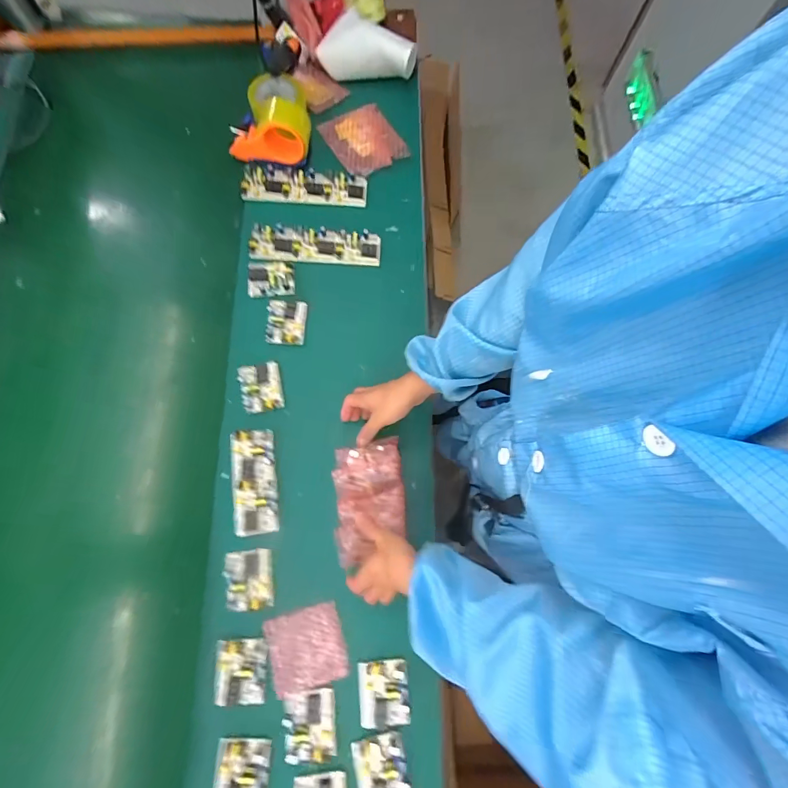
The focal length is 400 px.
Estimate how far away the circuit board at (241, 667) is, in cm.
57.1
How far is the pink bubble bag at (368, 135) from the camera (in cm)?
82.7
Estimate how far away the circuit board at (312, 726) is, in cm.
55.5
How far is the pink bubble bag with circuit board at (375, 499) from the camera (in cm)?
61.4
